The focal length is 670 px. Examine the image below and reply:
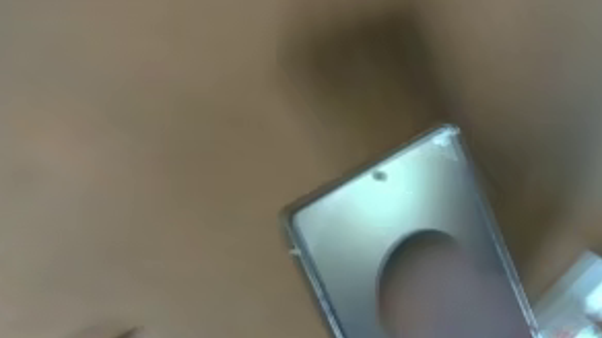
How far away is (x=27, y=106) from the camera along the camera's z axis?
235mm

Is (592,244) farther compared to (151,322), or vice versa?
(592,244)

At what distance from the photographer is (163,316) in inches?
13.32

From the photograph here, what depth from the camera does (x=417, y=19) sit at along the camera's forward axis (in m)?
0.329

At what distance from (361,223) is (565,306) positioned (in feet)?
1.434

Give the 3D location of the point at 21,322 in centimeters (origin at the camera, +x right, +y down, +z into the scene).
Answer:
(-12.1, 6.7, 28.6)

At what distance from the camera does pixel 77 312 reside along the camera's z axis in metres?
0.302

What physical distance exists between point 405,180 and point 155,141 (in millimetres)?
107

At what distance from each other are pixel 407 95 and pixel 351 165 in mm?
47

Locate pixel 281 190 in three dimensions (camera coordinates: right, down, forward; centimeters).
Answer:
(-1.0, 1.1, 33.8)

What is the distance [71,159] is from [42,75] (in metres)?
0.038

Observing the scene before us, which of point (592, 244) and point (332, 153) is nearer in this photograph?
point (332, 153)

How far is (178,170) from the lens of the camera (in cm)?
29.1

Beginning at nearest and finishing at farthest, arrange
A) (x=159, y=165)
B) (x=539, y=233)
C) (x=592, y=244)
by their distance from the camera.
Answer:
1. (x=159, y=165)
2. (x=539, y=233)
3. (x=592, y=244)

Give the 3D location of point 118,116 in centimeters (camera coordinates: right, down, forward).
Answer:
(-7.1, -2.0, 25.9)

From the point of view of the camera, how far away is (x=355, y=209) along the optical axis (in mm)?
223

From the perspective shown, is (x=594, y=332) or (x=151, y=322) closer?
(x=151, y=322)

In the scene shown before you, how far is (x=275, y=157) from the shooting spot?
32.3 cm

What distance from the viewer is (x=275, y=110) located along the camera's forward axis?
0.306 m

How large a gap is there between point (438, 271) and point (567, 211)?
14.59 inches

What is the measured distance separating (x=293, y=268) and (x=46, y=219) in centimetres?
15.6

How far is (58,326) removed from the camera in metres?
0.300

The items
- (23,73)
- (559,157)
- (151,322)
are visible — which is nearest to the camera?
(23,73)
